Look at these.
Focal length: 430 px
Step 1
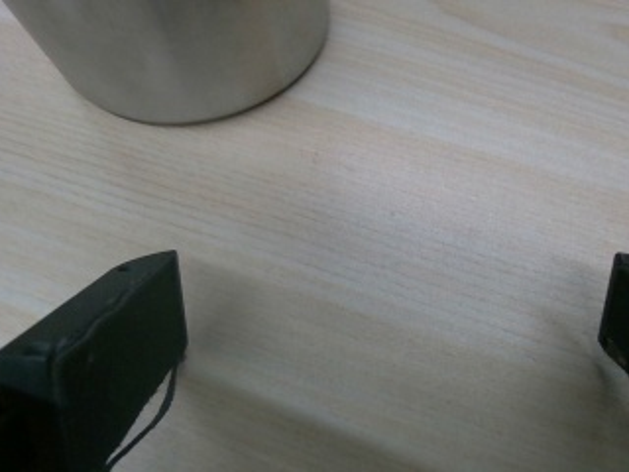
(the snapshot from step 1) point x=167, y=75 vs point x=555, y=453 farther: point x=167, y=75
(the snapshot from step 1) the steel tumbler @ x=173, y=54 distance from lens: 113 mm
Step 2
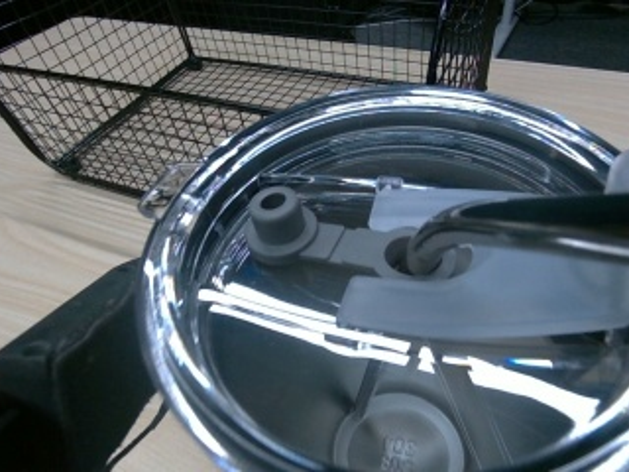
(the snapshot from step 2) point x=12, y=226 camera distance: 352 mm
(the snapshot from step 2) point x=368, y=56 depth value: 458 mm
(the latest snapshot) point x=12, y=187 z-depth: 387 mm
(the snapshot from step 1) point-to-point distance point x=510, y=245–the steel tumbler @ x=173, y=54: 103 mm
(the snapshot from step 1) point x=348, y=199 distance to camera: 125 mm
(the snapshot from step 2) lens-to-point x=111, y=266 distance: 309 mm
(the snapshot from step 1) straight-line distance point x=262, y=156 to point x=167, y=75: 33 mm
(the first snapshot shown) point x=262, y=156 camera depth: 133 mm
